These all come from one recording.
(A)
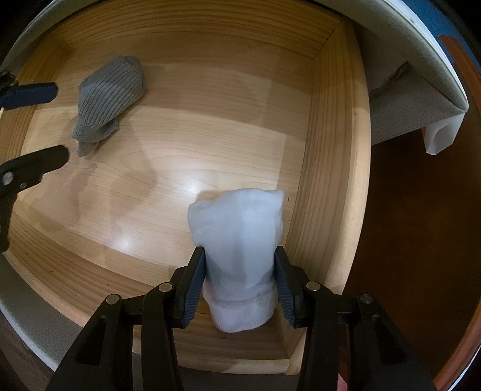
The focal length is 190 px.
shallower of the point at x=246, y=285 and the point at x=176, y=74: the point at x=246, y=285
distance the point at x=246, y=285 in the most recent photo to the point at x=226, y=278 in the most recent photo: 13mm
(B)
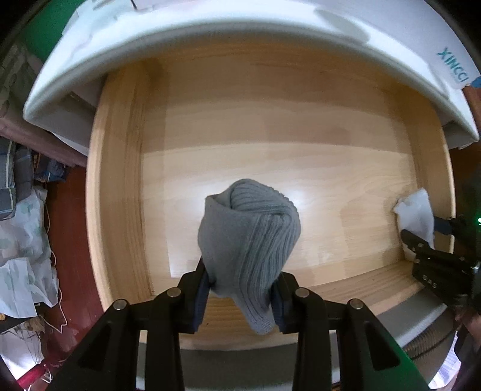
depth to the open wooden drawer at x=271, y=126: 187mm
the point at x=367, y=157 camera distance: 189mm
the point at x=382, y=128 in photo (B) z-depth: 191mm
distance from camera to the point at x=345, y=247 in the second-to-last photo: 86mm
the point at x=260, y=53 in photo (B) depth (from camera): 170mm
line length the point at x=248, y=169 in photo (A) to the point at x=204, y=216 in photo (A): 68mm
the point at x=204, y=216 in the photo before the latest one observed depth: 107mm
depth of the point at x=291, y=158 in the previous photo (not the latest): 159mm
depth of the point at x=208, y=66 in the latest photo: 185mm
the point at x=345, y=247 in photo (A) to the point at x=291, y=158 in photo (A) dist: 98mm
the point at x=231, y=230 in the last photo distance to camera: 81mm
